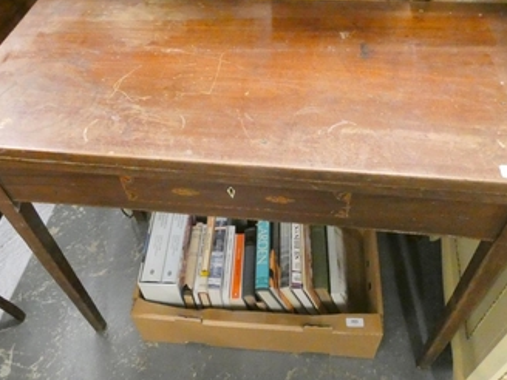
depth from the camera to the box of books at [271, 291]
41.2 in
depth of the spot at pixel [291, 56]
31.3 in
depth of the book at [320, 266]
43.0 in
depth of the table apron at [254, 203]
29.6 in
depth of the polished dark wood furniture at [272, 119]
28.4 in
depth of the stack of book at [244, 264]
43.3 in
